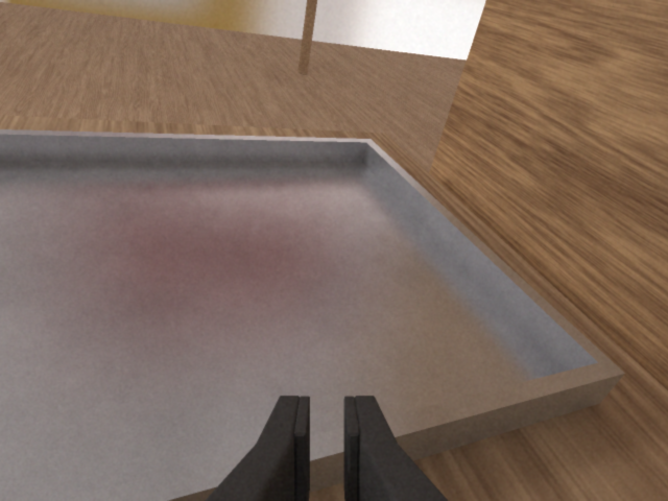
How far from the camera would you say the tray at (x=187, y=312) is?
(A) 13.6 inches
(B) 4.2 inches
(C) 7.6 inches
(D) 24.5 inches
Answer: C
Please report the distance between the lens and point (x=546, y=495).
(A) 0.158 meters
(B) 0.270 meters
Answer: A
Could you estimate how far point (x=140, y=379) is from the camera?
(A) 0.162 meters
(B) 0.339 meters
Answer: A
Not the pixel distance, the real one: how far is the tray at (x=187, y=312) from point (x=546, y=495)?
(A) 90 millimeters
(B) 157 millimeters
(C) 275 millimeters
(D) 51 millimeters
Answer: B
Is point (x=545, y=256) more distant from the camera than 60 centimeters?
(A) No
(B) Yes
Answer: A
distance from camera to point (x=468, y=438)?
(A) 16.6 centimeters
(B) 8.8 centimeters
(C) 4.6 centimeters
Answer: A
